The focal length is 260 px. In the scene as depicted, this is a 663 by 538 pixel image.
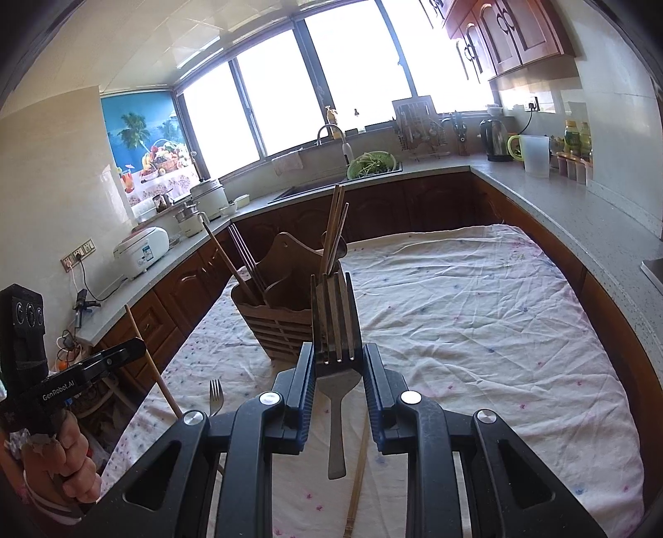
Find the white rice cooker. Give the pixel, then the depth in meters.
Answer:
(141, 250), 1.072 meters

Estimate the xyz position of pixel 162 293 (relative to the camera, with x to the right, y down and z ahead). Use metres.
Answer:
(-0.824, 0.043, 1.000)

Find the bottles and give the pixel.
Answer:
(577, 139)

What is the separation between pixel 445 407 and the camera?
0.25 meters

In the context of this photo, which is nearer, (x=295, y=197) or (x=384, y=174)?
(x=384, y=174)

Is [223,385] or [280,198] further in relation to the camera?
[280,198]

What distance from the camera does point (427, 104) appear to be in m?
1.23

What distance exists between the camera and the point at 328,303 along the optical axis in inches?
5.30

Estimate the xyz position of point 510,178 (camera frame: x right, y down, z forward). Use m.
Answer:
(0.629, -0.381, 0.709)

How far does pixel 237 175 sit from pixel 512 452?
230.1 centimetres

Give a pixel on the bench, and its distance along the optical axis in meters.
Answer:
(538, 199), 0.509 meters

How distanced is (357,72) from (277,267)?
1.91 metres

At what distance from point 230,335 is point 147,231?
112.0cm

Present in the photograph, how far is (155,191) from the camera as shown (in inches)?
61.26

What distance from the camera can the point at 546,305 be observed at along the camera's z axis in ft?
0.98

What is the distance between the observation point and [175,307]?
3.498 ft

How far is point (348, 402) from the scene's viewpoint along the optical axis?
29.5 cm

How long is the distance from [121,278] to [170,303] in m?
0.59

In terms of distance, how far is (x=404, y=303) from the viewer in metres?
0.42

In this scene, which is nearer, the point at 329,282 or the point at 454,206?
the point at 329,282
